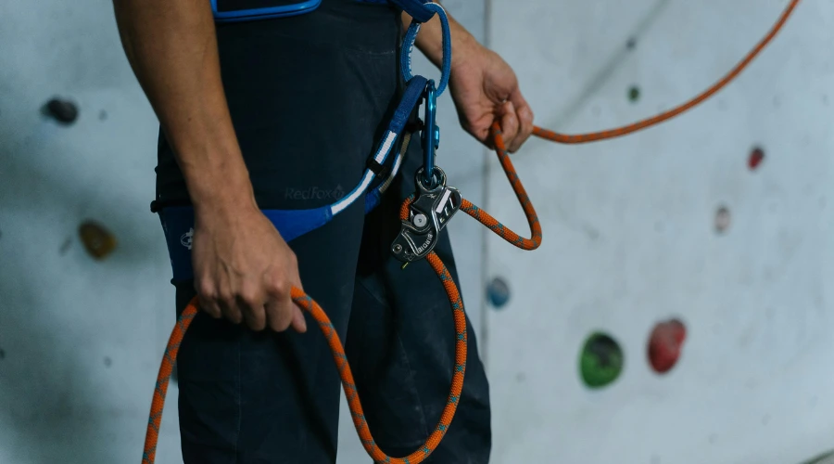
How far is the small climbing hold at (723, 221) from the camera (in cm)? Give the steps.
Edge pixels: (724, 206), (721, 233)
Real size ≈ 4.2 cm
Size in the image = √((724 - 721)² + (233 - 206)²) = 27 px
Focal length ≈ 2440 px
Distance = focal length × real size / size in the image = 2440 × 4.2 / 27 = 379.6 cm
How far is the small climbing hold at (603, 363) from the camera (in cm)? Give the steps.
Edge pixels: (599, 331), (599, 388)
Real size ≈ 7.7 cm
Size in the image = 388 - 331 = 57 px
Distance = focal length × real size / size in the image = 2440 × 7.7 / 57 = 329.6 cm
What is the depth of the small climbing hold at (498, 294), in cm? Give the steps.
Edge pixels: (496, 276), (496, 308)
Real size ≈ 4.0 cm
Size in the image = 308 - 276 = 32 px
Distance = focal length × real size / size in the image = 2440 × 4.0 / 32 = 305.0 cm
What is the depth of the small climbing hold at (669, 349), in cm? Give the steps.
Edge pixels: (673, 318), (657, 373)
Real size ≈ 8.4 cm
Size in the image = √((673 - 657)² + (373 - 318)²) = 57 px
Distance = focal length × real size / size in the image = 2440 × 8.4 / 57 = 359.6 cm
